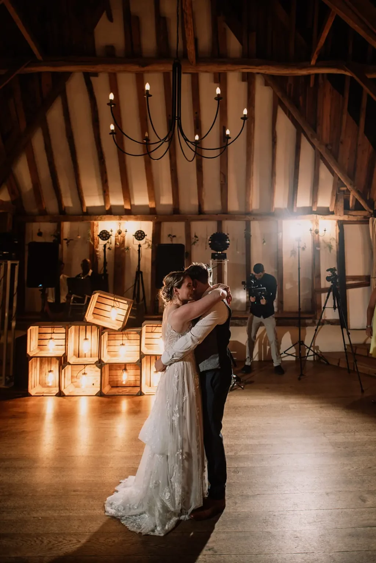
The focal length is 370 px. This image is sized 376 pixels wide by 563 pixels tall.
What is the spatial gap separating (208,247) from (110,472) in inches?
204

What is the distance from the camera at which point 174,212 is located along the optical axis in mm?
7473

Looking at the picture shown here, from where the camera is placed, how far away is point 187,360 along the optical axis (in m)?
2.33

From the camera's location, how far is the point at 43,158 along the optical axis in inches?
274

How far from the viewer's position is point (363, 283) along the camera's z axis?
7.35 m

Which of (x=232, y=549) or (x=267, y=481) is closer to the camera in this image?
(x=232, y=549)

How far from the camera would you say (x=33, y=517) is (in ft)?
7.65

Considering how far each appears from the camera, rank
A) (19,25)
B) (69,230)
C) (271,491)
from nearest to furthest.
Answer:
(271,491), (19,25), (69,230)

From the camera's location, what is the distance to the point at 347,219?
7.30 metres

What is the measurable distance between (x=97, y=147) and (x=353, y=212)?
5.11 m

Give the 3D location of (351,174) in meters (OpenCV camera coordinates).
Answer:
(3.03, -1.99, 6.77)

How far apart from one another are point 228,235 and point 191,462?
5.65 metres

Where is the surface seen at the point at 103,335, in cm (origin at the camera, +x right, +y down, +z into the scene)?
(-112, 71, 485)

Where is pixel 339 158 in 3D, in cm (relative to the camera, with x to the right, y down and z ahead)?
(271, -220, 653)

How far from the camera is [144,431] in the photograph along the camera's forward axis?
7.77ft

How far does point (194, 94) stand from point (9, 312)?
510 cm

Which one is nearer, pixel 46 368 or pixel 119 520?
pixel 119 520

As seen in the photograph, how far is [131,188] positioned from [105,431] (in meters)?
4.94

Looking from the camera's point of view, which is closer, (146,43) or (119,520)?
(119,520)

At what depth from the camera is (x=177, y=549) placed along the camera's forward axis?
2.05 m

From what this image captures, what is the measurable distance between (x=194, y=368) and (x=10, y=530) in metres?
1.47

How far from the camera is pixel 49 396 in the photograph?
4895mm

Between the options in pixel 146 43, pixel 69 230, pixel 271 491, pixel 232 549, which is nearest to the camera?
pixel 232 549
